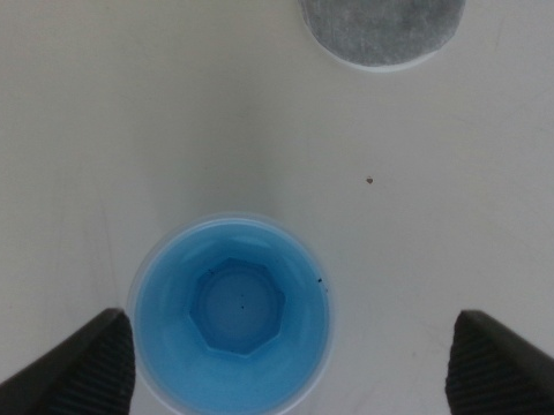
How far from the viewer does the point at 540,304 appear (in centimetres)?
25.6

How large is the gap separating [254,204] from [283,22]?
0.316 ft

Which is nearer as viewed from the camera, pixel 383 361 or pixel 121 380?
pixel 121 380

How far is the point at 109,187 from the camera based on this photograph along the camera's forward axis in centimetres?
25.1

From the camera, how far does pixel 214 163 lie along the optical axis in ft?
0.841

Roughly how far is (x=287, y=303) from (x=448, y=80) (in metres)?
0.140

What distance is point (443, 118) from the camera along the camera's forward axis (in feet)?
0.879

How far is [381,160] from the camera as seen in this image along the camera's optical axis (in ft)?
0.860

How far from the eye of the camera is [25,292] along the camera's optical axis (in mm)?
241

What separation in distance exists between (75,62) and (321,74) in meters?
0.124

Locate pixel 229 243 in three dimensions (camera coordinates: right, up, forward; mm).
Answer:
(-23, -17, 249)

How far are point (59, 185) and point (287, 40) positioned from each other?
0.135 meters

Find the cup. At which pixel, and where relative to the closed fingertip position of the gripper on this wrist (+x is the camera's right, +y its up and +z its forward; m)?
(232, 311), offset (-0.024, -0.016, 0.125)

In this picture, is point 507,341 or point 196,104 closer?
point 507,341

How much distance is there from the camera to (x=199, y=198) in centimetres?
25.3

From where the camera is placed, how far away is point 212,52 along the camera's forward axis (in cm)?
26.5

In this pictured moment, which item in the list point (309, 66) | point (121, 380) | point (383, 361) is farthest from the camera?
point (309, 66)

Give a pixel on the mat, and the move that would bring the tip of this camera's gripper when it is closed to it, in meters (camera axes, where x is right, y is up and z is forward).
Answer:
(382, 28), offset (0.050, 0.123, 0.146)

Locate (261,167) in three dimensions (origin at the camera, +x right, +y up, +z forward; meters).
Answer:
(-0.008, 0.020, 0.258)
